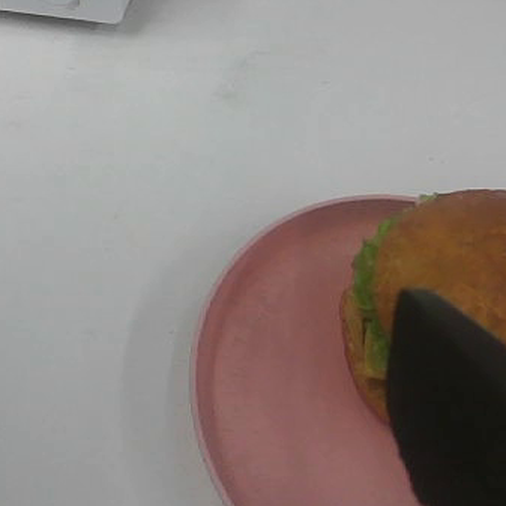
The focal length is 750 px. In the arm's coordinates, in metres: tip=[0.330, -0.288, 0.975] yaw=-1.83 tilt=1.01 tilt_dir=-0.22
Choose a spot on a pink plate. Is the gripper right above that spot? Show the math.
Pink plate: pixel (280, 392)
Going straight down, the gripper lands: below the picture
Gap right in the picture ≈ 0.044 m
Gap up in the picture ≈ 0.079 m
Picture right, in the arm's axes = (cos(yaw), sin(yaw)) = (cos(-1.83), sin(-1.83)) = (-0.256, -0.967)
Picture up, in the arm's axes = (-sin(yaw), cos(yaw)) = (0.967, -0.256)
Move = gap right × picture right + gap up × picture up = 0.044 × (-0.256, -0.967) + 0.079 × (0.967, -0.256) = (0.065, -0.063) m
Target = tip + move = (0.330, -0.288) + (0.065, -0.063) = (0.395, -0.351) m
Length of the move = √(0.065² + (-0.063)²) = 0.091 m
Lined up (within 0.02 m)? 0.091 ≥ 0.02, so no
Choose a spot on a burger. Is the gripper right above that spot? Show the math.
Burger: pixel (490, 281)
Going straight down, the gripper lands: below the picture
Gap right in the picture ≈ 0.112 m
Gap up in the picture ≈ 0.078 m
Picture right, in the arm's axes = (cos(yaw), sin(yaw)) = (cos(-1.83), sin(-1.83)) = (-0.256, -0.967)
Picture up, in the arm's axes = (-sin(yaw), cos(yaw)) = (0.967, -0.256)
Move = gap right × picture right + gap up × picture up = 0.112 × (-0.256, -0.967) + 0.078 × (0.967, -0.256) = (0.047, -0.128) m
Target = tip + move = (0.330, -0.288) + (0.047, -0.128) = (0.377, -0.416) m
Length of the move = √(0.047² + (-0.128)²) = 0.136 m
Lined up (within 0.02 m)? 0.136 ≥ 0.02, so no
